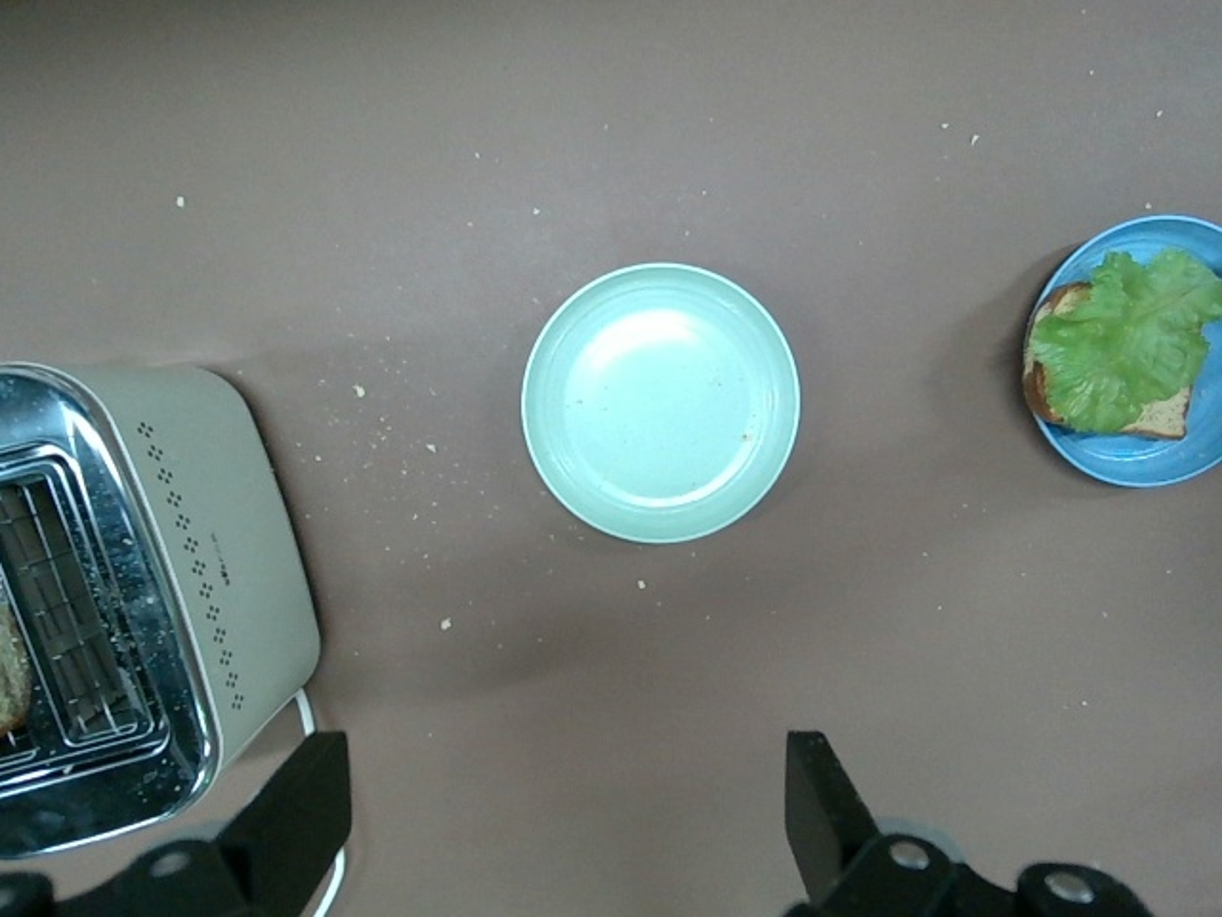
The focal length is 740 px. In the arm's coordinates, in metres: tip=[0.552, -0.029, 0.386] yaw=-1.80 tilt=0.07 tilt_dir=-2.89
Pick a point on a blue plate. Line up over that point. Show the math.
Blue plate: pixel (659, 390)
Where the gripper would land: (586, 473)
Offset right in the picture ≈ 0.055 m
Offset up in the picture ≈ 0.059 m
Picture right, in the arm's axes = (cos(yaw), sin(yaw)) = (cos(-1.80), sin(-1.80)) = (-0.227, -0.974)
Picture up, in the arm's axes = (-sin(yaw), cos(yaw)) = (0.974, -0.227)
Move = offset right × picture right + offset up × picture up = 0.055 × (-0.227, -0.974) + 0.059 × (0.974, -0.227) = (0.045, -0.067) m
Goal = tip + move = (0.552, -0.029) + (0.045, -0.067) = (0.597, -0.096) m
Length of the move = √(0.045² + (-0.067)²) = 0.081 m
Lined up before moving (within 0.02 m)? 0.081 ≥ 0.02, so no
